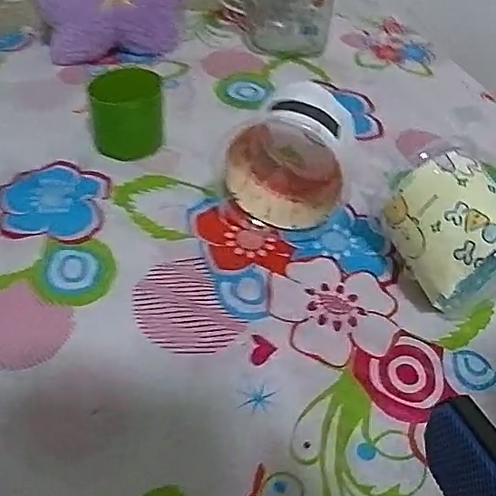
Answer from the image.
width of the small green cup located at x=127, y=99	5 cm
